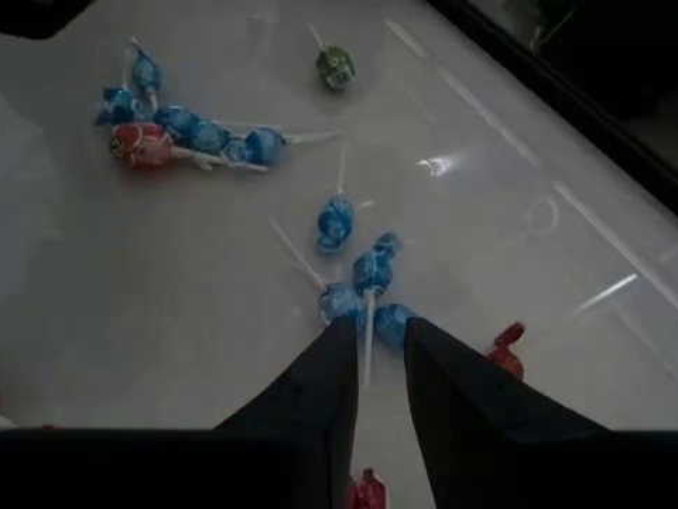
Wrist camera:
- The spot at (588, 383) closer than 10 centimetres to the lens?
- no
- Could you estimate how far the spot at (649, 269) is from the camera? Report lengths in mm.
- 294 millimetres
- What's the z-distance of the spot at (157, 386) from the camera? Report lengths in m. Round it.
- 0.20 metres
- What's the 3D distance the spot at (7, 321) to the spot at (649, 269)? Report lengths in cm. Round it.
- 36 centimetres
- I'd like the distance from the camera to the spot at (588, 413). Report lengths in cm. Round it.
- 22 centimetres
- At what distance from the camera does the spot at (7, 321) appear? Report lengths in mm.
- 200 millimetres
